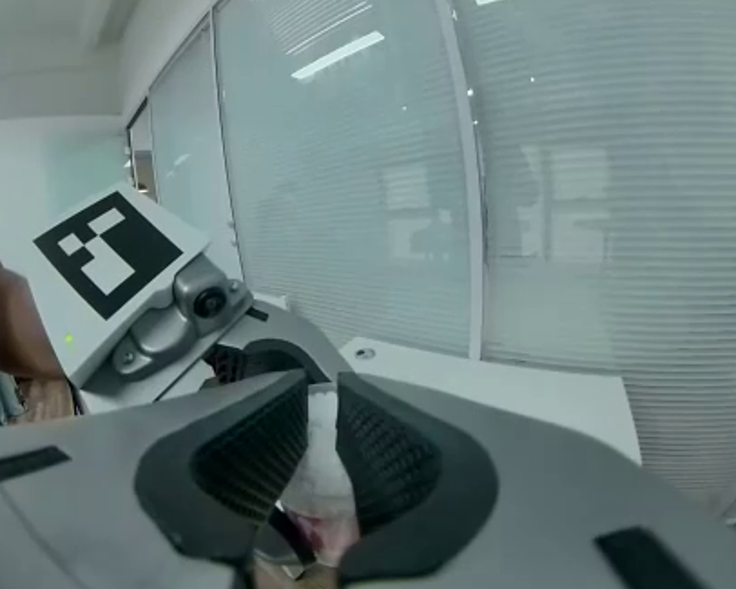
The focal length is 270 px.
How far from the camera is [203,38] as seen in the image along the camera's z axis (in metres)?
0.848

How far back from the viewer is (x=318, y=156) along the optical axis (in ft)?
2.634

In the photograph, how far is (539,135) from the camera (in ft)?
1.680

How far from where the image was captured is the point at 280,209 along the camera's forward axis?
3.176 feet

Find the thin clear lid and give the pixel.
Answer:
(323, 432)

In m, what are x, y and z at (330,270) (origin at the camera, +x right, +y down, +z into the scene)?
(-0.128, -0.080, 0.947)

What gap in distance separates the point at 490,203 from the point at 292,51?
0.826 metres

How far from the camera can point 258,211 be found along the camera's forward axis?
103.2cm

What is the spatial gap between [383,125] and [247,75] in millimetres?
690

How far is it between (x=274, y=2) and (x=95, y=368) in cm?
125.9

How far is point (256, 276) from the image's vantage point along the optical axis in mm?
1179

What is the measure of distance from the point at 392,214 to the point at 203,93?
1180 mm

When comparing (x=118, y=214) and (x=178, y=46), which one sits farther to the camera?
(x=178, y=46)

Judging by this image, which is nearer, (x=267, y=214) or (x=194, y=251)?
(x=194, y=251)

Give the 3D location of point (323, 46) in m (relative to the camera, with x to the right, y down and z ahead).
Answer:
(-0.118, -0.775, 0.633)

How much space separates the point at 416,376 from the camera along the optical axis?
747mm

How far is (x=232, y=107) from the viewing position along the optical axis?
0.909 meters

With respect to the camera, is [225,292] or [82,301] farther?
[225,292]
